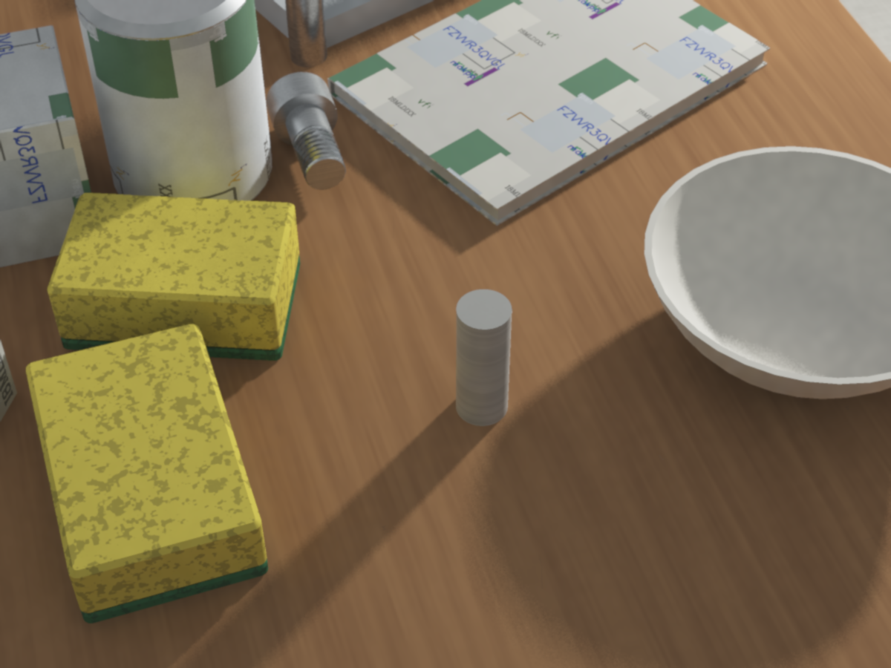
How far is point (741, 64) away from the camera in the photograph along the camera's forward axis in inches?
30.13

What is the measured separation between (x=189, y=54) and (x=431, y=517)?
0.214 m

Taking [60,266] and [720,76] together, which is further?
[720,76]

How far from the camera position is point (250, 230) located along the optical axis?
64.7 centimetres

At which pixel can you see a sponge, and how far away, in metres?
[145, 473], 0.566 metres

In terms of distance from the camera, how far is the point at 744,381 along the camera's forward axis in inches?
25.12

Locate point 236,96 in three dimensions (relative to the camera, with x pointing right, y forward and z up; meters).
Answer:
(-0.090, 0.662, 0.102)

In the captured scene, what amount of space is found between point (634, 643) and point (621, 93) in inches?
11.85

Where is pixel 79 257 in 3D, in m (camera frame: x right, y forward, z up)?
(-0.151, 0.636, 0.031)

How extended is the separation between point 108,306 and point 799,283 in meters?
0.295

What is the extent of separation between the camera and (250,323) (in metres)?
0.629

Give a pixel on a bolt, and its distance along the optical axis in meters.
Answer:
(307,126), 0.711 meters

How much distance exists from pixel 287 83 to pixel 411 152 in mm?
67

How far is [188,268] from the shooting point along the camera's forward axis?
2.072 ft

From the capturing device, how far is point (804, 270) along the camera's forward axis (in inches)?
26.61

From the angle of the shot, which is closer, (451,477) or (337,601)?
(337,601)

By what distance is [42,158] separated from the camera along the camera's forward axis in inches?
25.52

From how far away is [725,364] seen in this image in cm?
60.1

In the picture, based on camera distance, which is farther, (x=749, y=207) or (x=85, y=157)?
(x=85, y=157)
